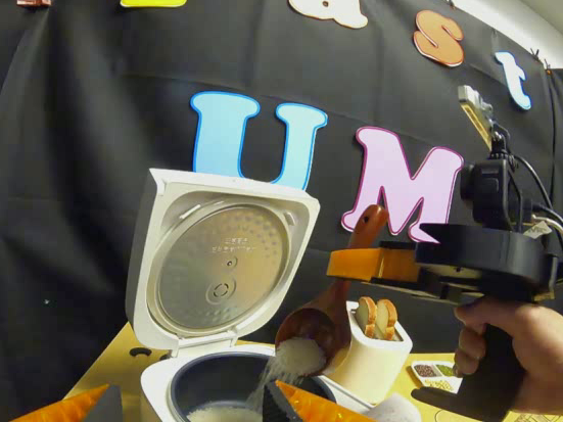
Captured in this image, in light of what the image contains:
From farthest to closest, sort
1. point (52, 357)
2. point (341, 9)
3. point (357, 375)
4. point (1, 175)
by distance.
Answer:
point (341, 9), point (52, 357), point (1, 175), point (357, 375)

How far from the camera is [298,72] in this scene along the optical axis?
0.785 m

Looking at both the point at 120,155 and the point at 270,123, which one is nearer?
the point at 120,155

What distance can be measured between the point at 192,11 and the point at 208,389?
962 mm

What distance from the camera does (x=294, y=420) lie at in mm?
103

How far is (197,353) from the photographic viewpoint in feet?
1.314

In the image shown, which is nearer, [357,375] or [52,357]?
[357,375]

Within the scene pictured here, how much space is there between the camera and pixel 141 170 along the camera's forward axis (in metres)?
0.707

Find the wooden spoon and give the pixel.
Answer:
(316, 326)

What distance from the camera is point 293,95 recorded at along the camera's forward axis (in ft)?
2.571

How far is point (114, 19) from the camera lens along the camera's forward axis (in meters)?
0.659

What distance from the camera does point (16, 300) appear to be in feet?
2.037

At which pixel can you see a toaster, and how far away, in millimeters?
(377,352), 516 millimeters

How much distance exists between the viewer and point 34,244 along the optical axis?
2.100 feet

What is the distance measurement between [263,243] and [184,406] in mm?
264

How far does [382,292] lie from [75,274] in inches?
32.49

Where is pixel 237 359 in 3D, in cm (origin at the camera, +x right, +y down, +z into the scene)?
(-5.2, 23.7, 41.7)

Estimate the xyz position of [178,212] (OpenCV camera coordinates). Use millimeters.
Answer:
(-102, 1, 314)

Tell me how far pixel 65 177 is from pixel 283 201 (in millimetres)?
581
